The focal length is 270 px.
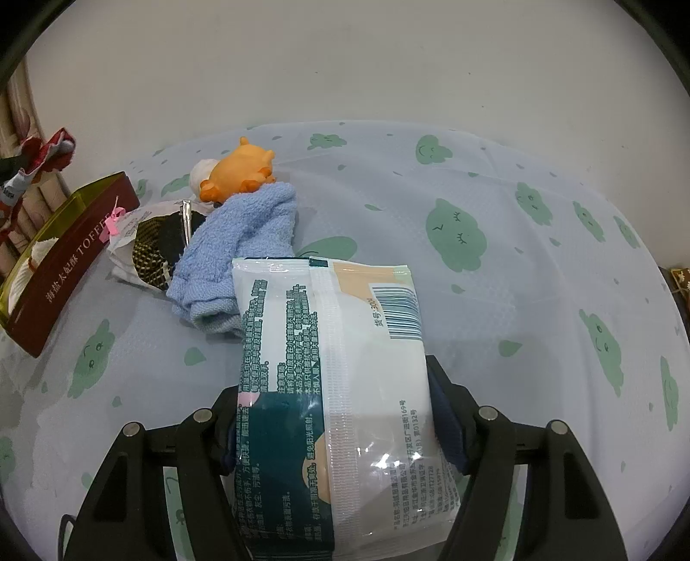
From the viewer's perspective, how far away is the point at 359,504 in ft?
0.214

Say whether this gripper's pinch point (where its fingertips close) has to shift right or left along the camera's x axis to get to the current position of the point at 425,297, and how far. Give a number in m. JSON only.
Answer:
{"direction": "right", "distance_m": 0.046}

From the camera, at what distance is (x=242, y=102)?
310 millimetres

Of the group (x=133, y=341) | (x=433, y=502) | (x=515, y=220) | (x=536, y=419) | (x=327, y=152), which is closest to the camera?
(x=433, y=502)

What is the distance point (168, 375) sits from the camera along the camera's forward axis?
0.120 metres

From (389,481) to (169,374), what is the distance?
12.3 cm

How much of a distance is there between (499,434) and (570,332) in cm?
11.7

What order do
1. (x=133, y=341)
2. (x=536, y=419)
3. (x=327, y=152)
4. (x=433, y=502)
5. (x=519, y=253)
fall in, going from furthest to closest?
(x=327, y=152) > (x=519, y=253) > (x=133, y=341) > (x=536, y=419) > (x=433, y=502)

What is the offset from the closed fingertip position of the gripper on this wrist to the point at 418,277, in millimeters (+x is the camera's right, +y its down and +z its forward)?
(44, -46, 27)

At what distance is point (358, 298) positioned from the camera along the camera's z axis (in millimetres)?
118

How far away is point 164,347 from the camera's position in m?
0.131

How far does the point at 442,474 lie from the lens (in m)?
0.074

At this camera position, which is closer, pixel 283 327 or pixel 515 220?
pixel 283 327

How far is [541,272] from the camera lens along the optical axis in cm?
15.5

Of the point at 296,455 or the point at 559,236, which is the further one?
the point at 559,236

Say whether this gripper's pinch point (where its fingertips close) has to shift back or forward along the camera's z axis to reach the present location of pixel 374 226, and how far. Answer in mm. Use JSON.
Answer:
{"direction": "forward", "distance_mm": 57}

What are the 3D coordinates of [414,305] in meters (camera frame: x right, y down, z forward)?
(0.034, 0.006, 0.123)

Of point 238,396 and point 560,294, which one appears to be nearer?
point 238,396

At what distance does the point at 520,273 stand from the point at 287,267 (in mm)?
152

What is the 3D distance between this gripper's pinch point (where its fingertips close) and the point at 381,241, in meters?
0.089

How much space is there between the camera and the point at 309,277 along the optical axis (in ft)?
0.404

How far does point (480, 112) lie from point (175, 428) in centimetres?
42.6

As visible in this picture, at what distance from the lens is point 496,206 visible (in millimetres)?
203

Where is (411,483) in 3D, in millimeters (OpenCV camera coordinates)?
(23, 64, 71)

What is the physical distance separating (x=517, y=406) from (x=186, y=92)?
1.813ft

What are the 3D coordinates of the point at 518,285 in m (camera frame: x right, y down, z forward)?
(0.116, -0.006, 0.149)

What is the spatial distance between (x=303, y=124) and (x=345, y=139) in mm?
93
